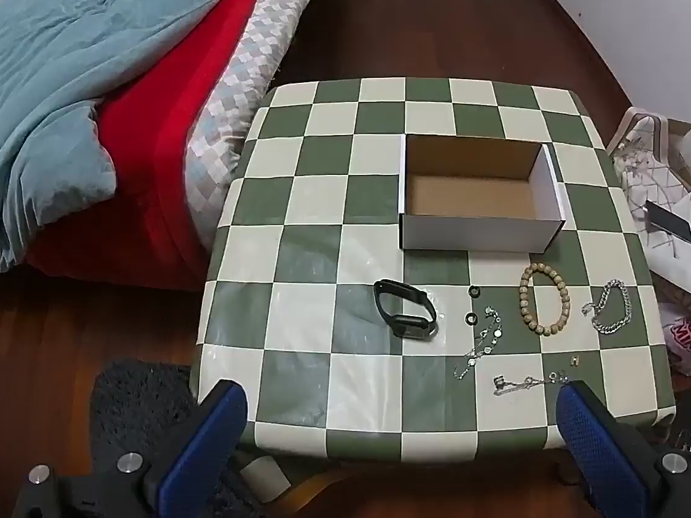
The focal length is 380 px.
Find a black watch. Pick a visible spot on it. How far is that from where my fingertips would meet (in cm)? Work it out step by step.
Where the fingertips would meet: at (398, 371), depth ≈ 13.1 cm
Black watch: at (404, 325), depth ≈ 37.6 cm
Ahead = object depth - fingertip depth = 37.6 - 13.1 = 24.5 cm
Right of the fingertips ≈ 0.5 cm
Down from the fingertips ≈ 1.8 cm
Distance = sqrt(ahead^2 + right^2 + down^2) = sqrt(24.5^2 + 0.5^2 + 1.8^2) = 24.6 cm
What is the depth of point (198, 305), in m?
0.869
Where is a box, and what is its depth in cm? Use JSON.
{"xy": [480, 194], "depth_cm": 47.6}
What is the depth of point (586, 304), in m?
0.408
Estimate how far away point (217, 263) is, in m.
0.435
